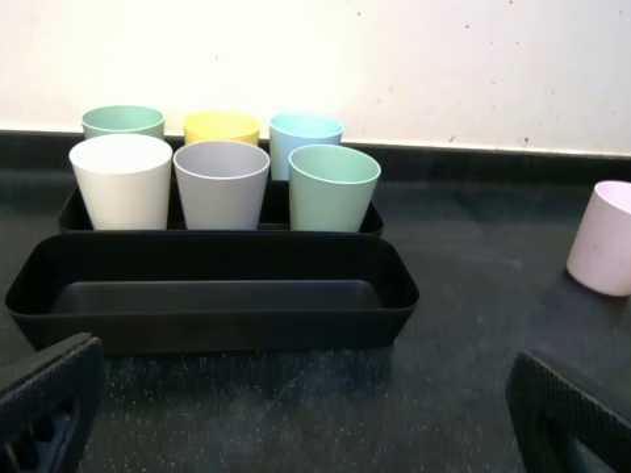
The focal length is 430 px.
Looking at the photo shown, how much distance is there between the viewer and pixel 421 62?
1.714 feet

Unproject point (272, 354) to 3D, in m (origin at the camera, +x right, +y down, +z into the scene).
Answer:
(-0.030, 0.083, 0.298)

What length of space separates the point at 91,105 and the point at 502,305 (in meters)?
0.48

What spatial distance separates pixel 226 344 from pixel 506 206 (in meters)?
0.42

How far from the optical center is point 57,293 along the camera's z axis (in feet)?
1.02

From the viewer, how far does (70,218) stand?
0.34 m

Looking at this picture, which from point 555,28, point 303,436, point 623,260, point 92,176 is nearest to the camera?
point 303,436

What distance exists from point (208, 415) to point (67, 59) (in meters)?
0.42

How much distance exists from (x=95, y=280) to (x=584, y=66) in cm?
59.4

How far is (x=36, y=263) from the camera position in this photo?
28.6 cm

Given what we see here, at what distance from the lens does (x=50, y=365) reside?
0.256ft

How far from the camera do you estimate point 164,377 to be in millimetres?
268

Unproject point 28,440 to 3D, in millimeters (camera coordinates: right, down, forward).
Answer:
(-51, 36, 71)

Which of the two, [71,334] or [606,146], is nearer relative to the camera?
[71,334]

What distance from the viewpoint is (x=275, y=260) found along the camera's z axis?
34.9 cm

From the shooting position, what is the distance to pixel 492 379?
29.9 centimetres

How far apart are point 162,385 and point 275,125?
29.7 centimetres

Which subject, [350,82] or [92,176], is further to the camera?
[350,82]

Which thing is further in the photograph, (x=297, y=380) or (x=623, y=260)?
(x=623, y=260)

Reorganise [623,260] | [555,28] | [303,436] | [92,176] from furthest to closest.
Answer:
[555,28], [623,260], [92,176], [303,436]

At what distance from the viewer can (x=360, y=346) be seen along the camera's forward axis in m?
0.31

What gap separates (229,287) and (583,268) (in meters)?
0.33

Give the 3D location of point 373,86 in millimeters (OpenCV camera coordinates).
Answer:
(71, -185, 529)
